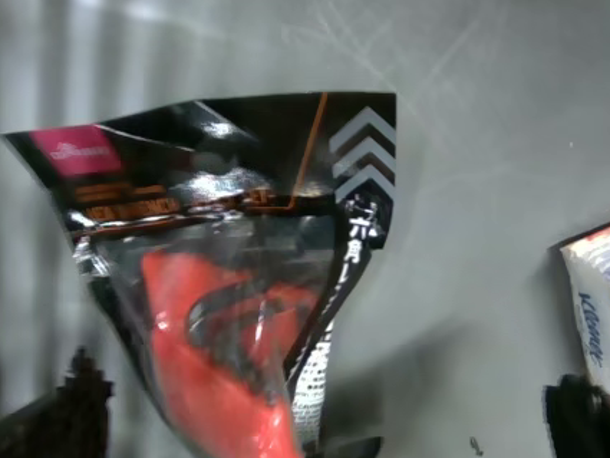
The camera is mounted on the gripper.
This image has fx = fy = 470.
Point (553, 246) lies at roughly 13.2 centimeters from the camera.
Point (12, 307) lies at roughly 12.4 centimeters from the camera.
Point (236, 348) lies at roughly 10.7 centimeters from the camera.
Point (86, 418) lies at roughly 9.1 centimeters from the camera.
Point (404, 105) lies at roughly 11.8 centimeters from the camera.
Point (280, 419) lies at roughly 10.3 centimeters from the camera.
